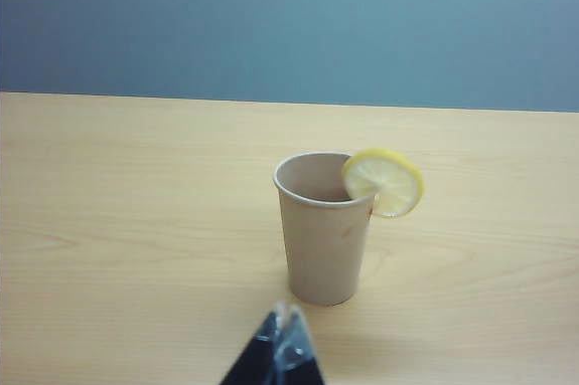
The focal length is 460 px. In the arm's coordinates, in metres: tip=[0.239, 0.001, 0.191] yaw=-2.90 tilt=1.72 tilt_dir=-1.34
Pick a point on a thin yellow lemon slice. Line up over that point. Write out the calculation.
Thin yellow lemon slice: at (383, 182)
Spot straight below the gripper: below the picture
Error right in the picture ≈ 0.045 m
Error up in the picture ≈ 0.190 m
Picture right, in the arm's axes = (cos(yaw), sin(yaw)) = (cos(-2.90), sin(-2.90)) = (-0.971, -0.239)
Picture up, in the arm's axes = (-sin(yaw), cos(yaw)) = (0.239, -0.971)
Move = error right × picture right + error up × picture up = 0.045 × (-0.971, -0.239) + 0.190 × (0.239, -0.971) = (0.002, -0.195) m
Goal = tip + move = (0.239, 0.001) + (0.002, -0.195) = (0.241, -0.194) m
Length of the move = √(0.002² + (-0.195)²) = 0.195 m
Lined up before moving (within 0.02 m)? 0.195 ≥ 0.02, so no
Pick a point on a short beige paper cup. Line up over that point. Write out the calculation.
Short beige paper cup: at (325, 233)
Spot straight below the gripper: below the picture
Error right in the picture ≈ 0.009 m
Error up in the picture ≈ 0.177 m
Picture right, in the arm's axes = (cos(yaw), sin(yaw)) = (cos(-2.90), sin(-2.90)) = (-0.971, -0.239)
Picture up, in the arm's axes = (-sin(yaw), cos(yaw)) = (0.239, -0.971)
Move = error right × picture right + error up × picture up = 0.009 × (-0.971, -0.239) + 0.177 × (0.239, -0.971) = (0.034, -0.174) m
Goal = tip + move = (0.239, 0.001) + (0.034, -0.174) = (0.273, -0.173) m
Length of the move = √(0.034² + (-0.174)²) = 0.177 m
Lined up before moving (within 0.02 m)? 0.177 ≥ 0.02, so no
